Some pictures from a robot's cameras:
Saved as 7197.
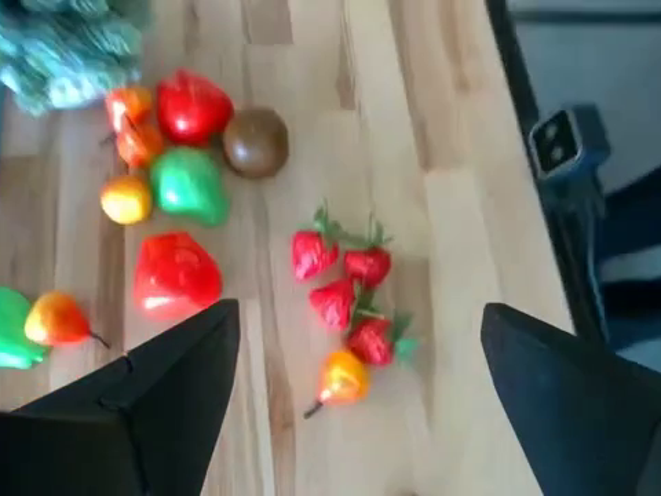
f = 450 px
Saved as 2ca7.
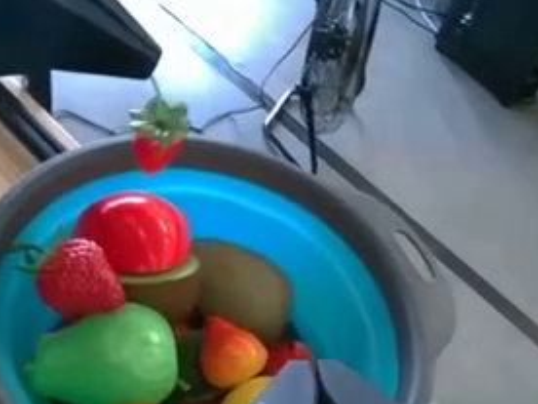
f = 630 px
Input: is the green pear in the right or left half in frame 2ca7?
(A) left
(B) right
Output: A
